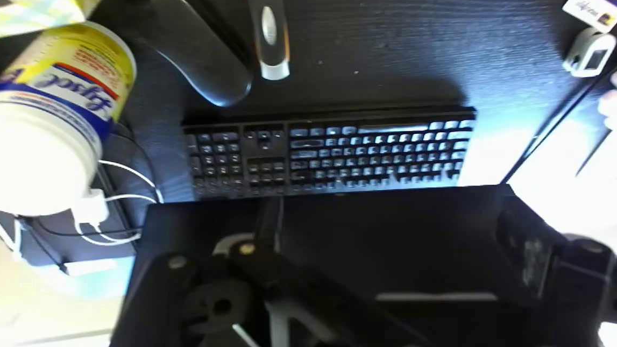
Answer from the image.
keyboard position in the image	(332, 158)
